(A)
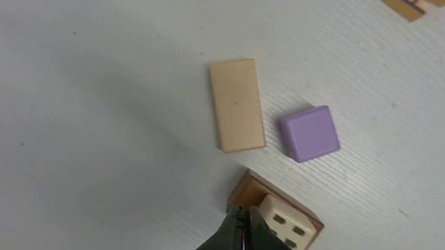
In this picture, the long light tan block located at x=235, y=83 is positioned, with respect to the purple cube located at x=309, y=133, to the left.
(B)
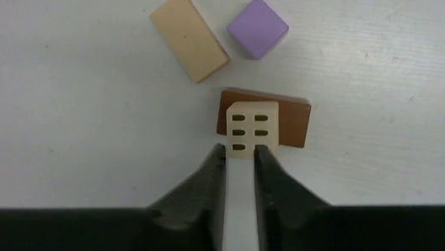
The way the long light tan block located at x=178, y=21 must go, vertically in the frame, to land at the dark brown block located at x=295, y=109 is down.
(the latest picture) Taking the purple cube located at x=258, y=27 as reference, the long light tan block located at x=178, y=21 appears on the left side in the photo.
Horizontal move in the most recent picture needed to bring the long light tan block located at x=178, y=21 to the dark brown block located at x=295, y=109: right.
